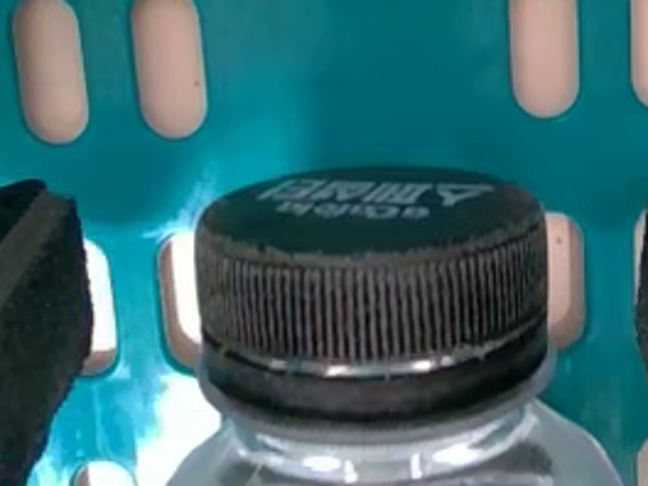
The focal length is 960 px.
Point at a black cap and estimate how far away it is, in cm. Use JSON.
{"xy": [371, 295], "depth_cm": 9.1}
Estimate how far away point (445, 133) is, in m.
0.147
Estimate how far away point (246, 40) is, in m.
0.143
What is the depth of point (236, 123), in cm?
14.5
